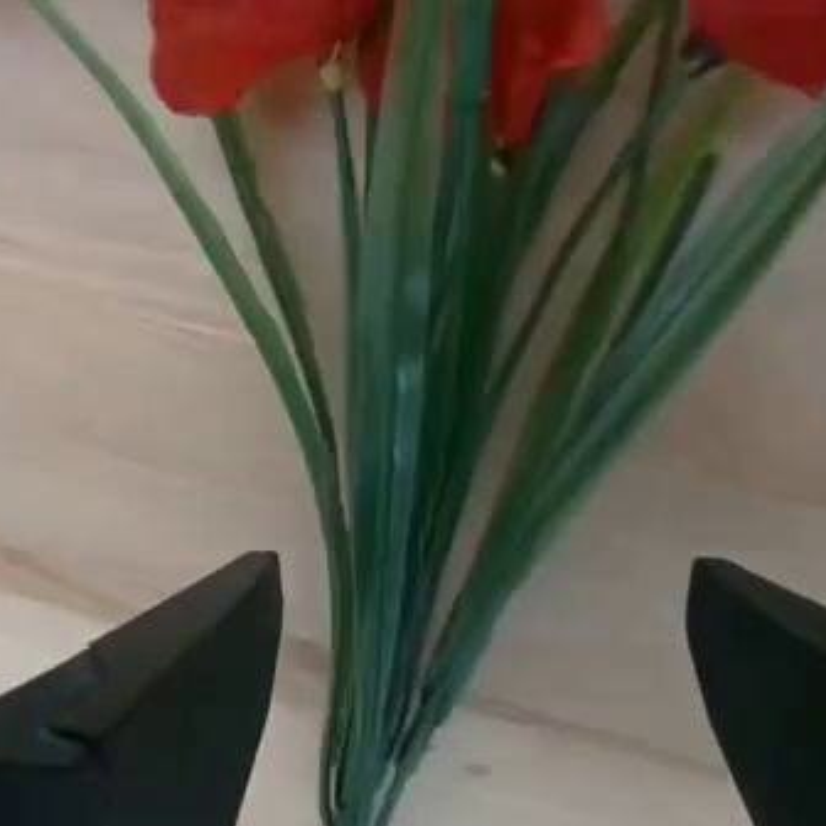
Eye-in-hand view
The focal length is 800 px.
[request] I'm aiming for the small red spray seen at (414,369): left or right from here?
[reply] left
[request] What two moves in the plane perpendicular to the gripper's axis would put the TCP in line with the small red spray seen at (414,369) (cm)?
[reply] left: 1 cm, then up: 3 cm
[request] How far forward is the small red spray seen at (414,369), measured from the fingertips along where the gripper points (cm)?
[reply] about 1 cm
